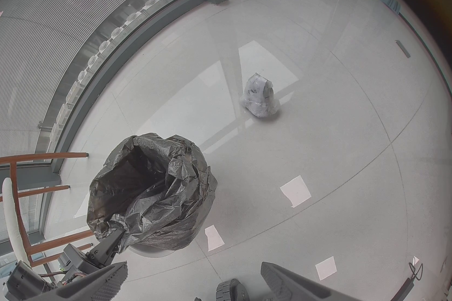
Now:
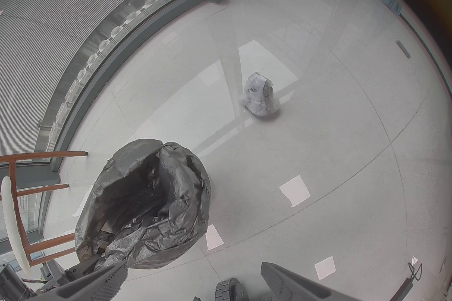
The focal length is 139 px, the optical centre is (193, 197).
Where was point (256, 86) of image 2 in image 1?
[256, 88]
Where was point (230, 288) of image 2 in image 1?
[231, 289]
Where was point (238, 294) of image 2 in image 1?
[239, 295]
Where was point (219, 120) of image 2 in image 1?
[219, 121]
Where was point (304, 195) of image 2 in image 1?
[305, 196]
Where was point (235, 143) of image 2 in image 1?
[236, 144]
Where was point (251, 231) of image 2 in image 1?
[251, 231]
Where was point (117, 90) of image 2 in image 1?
[118, 91]
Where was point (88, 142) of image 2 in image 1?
[88, 143]
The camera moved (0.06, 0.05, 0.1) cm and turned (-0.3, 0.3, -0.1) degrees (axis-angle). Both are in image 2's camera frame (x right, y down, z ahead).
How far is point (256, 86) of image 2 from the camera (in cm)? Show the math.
Match in image 1: (256, 88)
Lens distortion: too large to triangulate
Depth by eye ≈ 27.3 cm
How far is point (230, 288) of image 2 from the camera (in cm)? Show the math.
Match in image 1: (231, 289)
Lens distortion: too large to triangulate
Depth by eye ≈ 36.7 cm
